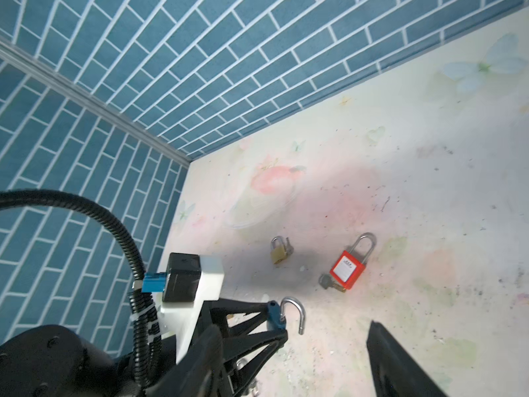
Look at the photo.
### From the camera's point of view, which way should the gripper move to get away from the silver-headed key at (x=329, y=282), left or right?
left

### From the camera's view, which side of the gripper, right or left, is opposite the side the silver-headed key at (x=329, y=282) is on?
left

